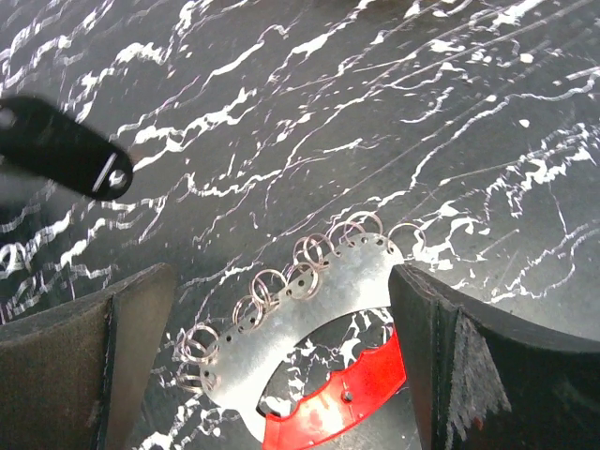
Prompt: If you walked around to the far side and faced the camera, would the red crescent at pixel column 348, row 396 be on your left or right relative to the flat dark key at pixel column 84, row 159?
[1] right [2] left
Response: 2

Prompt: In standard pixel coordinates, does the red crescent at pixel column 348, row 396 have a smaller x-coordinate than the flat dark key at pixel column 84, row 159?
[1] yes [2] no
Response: 2

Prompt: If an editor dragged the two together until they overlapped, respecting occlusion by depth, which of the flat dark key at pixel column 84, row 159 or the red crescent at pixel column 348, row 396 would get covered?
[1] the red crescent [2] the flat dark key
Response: 1

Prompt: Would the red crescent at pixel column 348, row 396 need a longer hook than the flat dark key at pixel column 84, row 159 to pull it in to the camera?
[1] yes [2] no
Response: 1

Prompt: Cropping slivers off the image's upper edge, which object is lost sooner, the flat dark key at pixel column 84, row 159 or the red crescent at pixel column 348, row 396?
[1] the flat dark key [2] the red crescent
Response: 1

